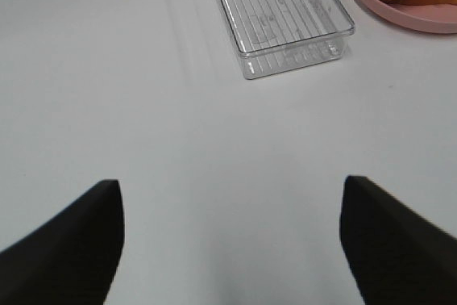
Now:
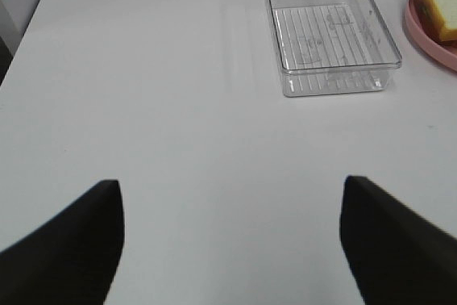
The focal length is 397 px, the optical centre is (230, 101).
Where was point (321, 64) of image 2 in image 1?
[276, 41]
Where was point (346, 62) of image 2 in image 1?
[301, 35]
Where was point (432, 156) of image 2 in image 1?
[396, 116]
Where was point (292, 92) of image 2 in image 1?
[253, 74]
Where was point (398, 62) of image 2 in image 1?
[351, 28]
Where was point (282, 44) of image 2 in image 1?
[235, 26]
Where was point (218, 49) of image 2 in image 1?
[170, 41]
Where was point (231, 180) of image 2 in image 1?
[206, 174]
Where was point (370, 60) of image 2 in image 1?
[323, 30]
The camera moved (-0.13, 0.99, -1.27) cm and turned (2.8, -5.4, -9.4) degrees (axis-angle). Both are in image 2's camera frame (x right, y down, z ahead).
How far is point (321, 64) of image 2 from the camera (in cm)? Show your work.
Same point in image 1: (276, 41)
Lens distortion: small
Corrected for the turn = (276, 41) rotated by (-2.8, 5.4, 9.4) degrees = (322, 71)
Parallax in y = 71 − 64 = 7 px, too small to triangulate
Estimated depth ≈ 50.8 cm
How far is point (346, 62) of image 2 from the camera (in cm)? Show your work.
Same point in image 1: (301, 35)
Lens distortion: small
Corrected for the turn = (301, 35) rotated by (-2.8, 5.4, 9.4) degrees = (348, 69)
Parallax in y = 69 − 62 = 7 px, too small to triangulate
Estimated depth ≈ 50.9 cm
